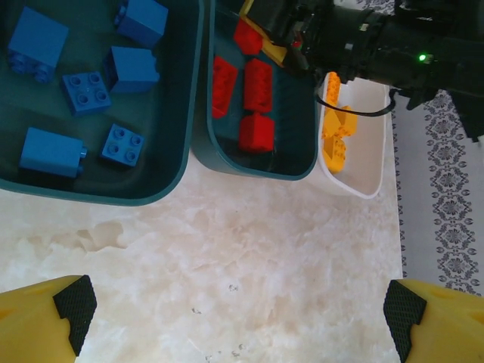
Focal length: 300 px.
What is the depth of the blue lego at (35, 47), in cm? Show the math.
True size ≈ 4.7 cm
Edges: (26, 72), (48, 18)
Size in the image = √((48 - 26)² + (72 - 18)²) = 58 px
Depth = focal length × true size / size in the image = 300 × 4.7 / 58 = 24.3 cm
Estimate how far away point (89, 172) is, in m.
0.27
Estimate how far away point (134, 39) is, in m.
0.31
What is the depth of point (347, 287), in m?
0.49
